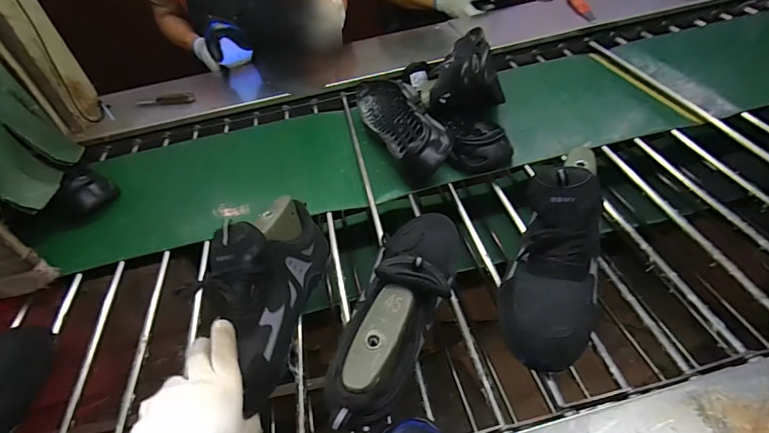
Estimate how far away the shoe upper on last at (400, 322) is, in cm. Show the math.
Edge pixels: (441, 213), (342, 431)
Actual span across the view ~ 26.7 cm
Span in pixels = sqrt((441 - 342)**2 + (431 - 213)**2) = 239 px
Focal length ~ 420 px
Depth = focal length * actual span / span in pixels = 420 * 26.7 / 239 = 46.9 cm
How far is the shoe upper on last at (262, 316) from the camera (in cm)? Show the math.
Edge pixels: (321, 229), (245, 415)
Actual span across the view ~ 24.4 cm
Span in pixels = sqrt((321 - 245)**2 + (415 - 229)**2) = 201 px
Depth = focal length * actual span / span in pixels = 420 * 24.4 / 201 = 51.0 cm
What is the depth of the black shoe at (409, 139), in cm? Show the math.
Edge pixels: (361, 83), (431, 176)
Actual span across the view ~ 22.5 cm
Span in pixels = sqrt((431 - 361)**2 + (176 - 83)**2) = 116 px
Depth = focal length * actual span / span in pixels = 420 * 22.5 / 116 = 81.5 cm
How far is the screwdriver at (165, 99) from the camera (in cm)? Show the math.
Edge pixels: (136, 102), (195, 97)
Actual span across the view ~ 14.5 cm
Span in pixels = sqrt((195 - 136)**2 + (102 - 97)**2) = 59 px
Depth = focal length * actual span / span in pixels = 420 * 14.5 / 59 = 103.2 cm
